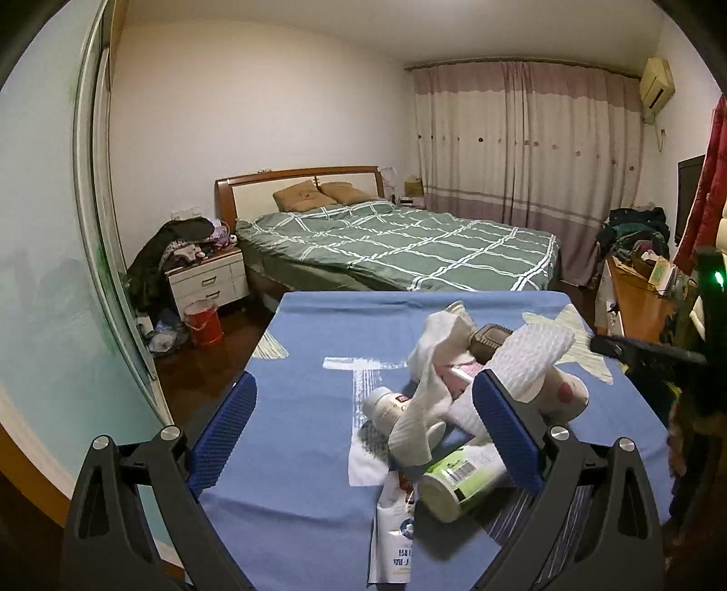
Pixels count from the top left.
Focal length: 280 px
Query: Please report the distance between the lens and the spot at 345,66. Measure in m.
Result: Approximately 2.31 metres.
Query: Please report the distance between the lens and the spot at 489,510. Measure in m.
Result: Approximately 0.19 metres.
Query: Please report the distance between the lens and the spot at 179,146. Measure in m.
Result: Approximately 1.59 metres.
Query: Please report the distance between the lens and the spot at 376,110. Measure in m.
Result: Approximately 2.82 metres.
